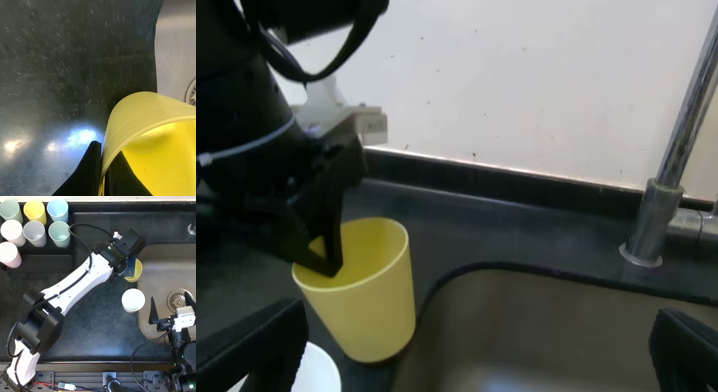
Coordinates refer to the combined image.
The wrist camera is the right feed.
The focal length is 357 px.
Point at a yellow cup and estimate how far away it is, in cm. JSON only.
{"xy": [358, 289], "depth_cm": 20.5}
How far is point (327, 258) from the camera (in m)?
0.229
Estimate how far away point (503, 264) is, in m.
0.384
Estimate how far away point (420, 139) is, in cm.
51.5
